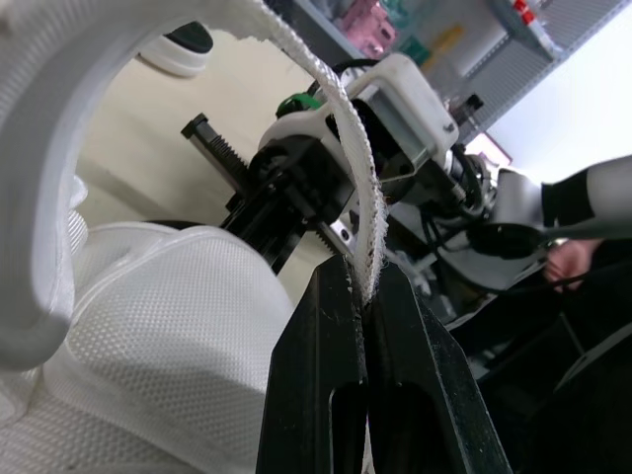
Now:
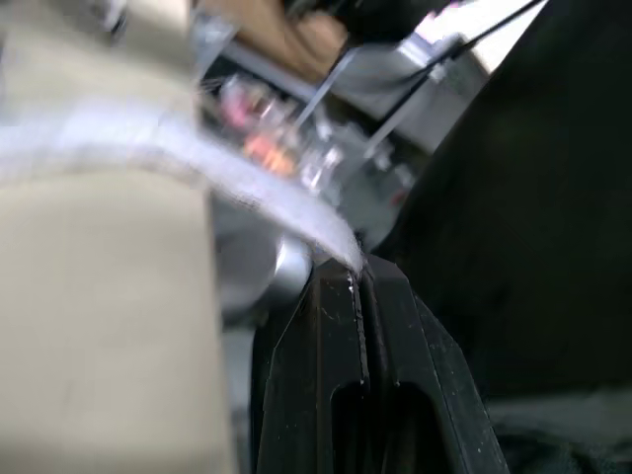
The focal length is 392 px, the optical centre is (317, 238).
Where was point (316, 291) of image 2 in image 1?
on the gripper
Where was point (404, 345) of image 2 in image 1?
on the gripper
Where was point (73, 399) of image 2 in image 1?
out of view
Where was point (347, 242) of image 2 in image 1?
moved
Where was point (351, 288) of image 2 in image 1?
on the gripper
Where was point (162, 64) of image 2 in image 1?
hidden
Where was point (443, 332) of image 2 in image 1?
on the gripper
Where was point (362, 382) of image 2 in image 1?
on the gripper
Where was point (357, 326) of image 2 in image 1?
on the gripper
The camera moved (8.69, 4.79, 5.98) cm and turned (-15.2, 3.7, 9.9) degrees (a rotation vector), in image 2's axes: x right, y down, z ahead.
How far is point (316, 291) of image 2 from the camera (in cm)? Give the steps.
Same point in image 1: it moves with the camera, so can't triangulate
Depth by eye ≈ 7.3 cm
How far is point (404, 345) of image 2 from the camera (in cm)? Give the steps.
Same point in image 1: it moves with the camera, so can't triangulate
Depth by eye ≈ 6.3 cm
